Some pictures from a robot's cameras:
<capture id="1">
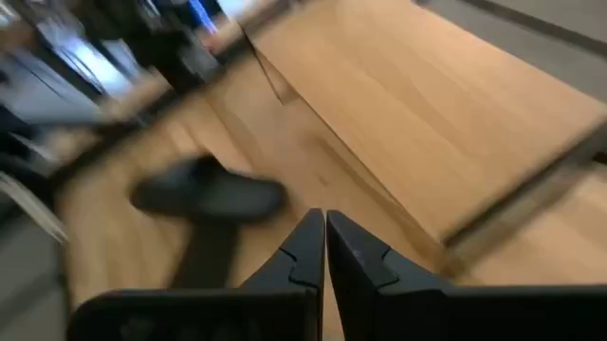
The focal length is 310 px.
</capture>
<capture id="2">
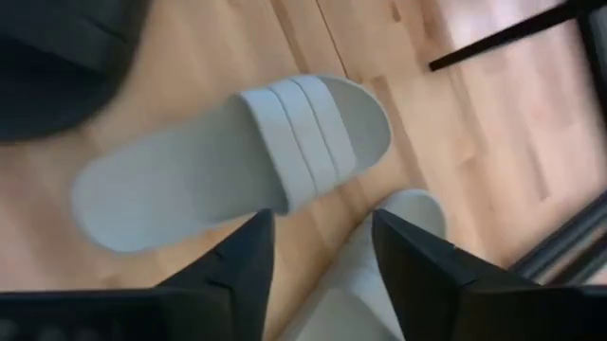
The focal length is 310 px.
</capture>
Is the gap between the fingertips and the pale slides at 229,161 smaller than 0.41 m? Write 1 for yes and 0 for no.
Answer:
1
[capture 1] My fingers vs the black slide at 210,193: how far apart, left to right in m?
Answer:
left: 0.154
